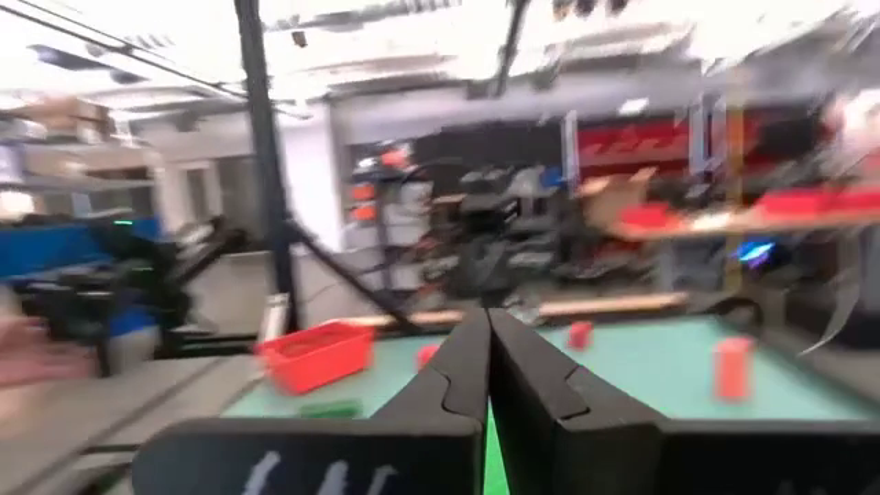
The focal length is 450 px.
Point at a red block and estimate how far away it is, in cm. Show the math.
Pixel: (734, 348)
Opposite edges: (734, 337), (734, 399)
Apparent size = 399 - 337 = 62 px
Physical size: about 6.7 cm
Depth = focal length * physical size / apparent size = 450 * 6.7 / 62 = 48.6 cm
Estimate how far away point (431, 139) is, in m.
4.447
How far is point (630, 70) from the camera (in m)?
4.127
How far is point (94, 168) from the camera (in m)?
3.475
